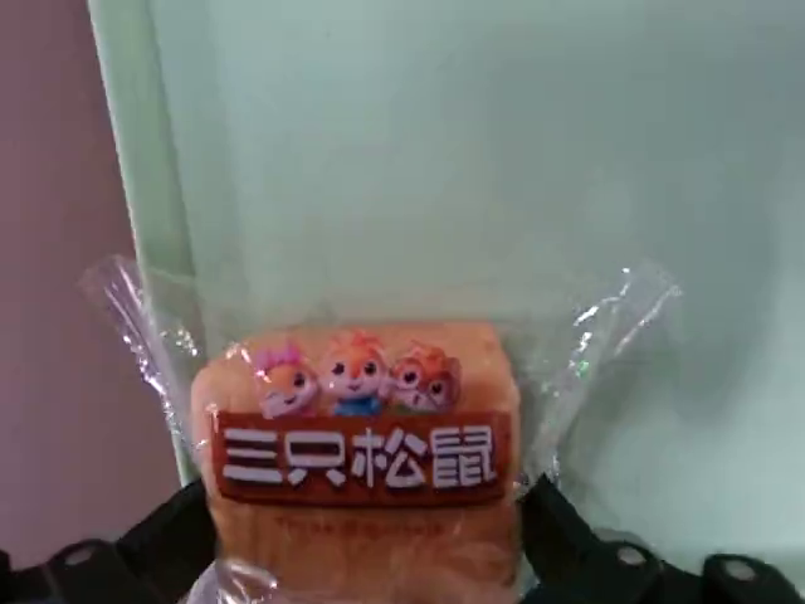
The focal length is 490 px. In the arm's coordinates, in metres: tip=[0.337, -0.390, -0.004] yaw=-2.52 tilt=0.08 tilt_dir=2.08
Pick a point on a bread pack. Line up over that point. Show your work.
Bread pack: at (361, 447)
Spot straight below the gripper: (378, 467)
Offset right in the picture ≈ 0.000 m
Offset up in the picture ≈ 0.031 m
Picture right, in the arm's axes = (cos(yaw), sin(yaw)) = (cos(-2.52), sin(-2.52)) = (-0.813, -0.582)
Picture up, in the arm's axes = (-sin(yaw), cos(yaw)) = (0.582, -0.813)
Move = offset right × picture right + offset up × picture up = 0.000 × (-0.813, -0.582) + 0.031 × (0.582, -0.813) = (0.018, -0.025) m
New position = tip + move = (0.337, -0.390) + (0.018, -0.025) = (0.355, -0.415) m
Length of the move = √(0.018² + (-0.025)²) = 0.031 m
Lined up already (within 0.02 m)? 0.031 ≥ 0.02, so no
